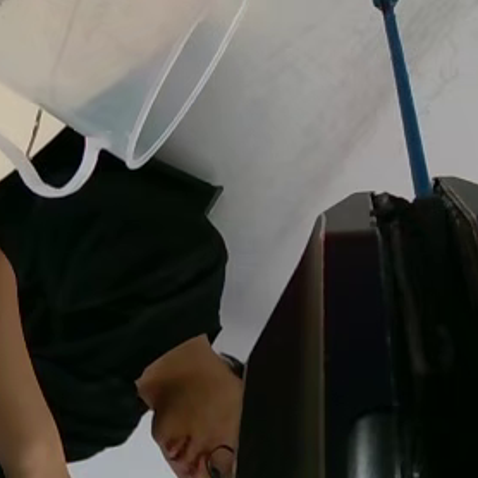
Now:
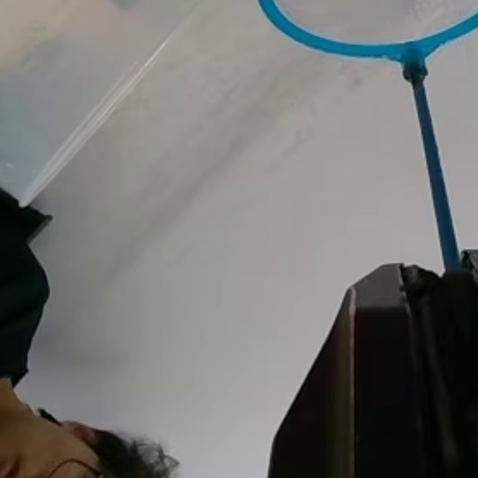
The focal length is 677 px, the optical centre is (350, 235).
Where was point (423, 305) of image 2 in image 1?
on the gripper
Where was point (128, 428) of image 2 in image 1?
hidden
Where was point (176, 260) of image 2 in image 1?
hidden
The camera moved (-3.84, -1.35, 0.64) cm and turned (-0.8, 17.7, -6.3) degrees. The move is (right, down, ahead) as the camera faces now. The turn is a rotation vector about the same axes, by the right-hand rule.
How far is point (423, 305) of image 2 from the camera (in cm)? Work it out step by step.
Match in image 1: it moves with the camera, so can't triangulate
Depth ~ 8.1 cm
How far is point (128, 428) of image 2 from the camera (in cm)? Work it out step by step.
Match in image 1: hidden, so can't triangulate
Depth ~ 93.7 cm
